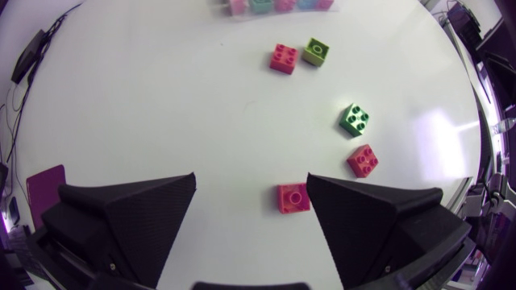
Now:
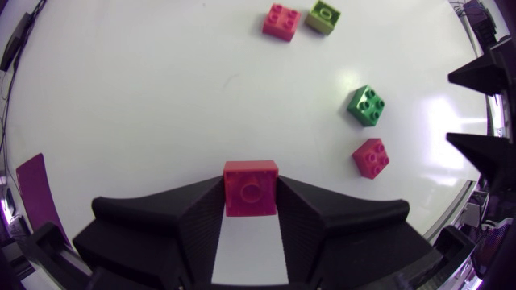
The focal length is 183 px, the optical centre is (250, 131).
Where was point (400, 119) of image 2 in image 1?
[385, 128]
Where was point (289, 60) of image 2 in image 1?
[291, 88]
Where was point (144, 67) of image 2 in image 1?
[175, 93]
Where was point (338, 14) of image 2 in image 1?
[327, 48]
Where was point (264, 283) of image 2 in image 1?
[281, 279]
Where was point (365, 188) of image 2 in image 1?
hidden
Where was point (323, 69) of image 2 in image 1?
[318, 94]
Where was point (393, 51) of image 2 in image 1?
[376, 73]
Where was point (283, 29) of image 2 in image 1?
[286, 64]
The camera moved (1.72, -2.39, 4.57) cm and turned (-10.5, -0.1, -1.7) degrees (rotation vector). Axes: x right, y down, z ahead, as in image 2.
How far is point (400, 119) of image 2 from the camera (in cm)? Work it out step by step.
Match in image 1: (385, 128)
Lens distortion: too large to triangulate
Depth by eye ≈ 17.6 cm
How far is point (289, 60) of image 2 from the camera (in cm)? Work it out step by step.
Match in image 1: (291, 88)
Lens distortion: too large to triangulate
Depth by eye ≈ 17.2 cm
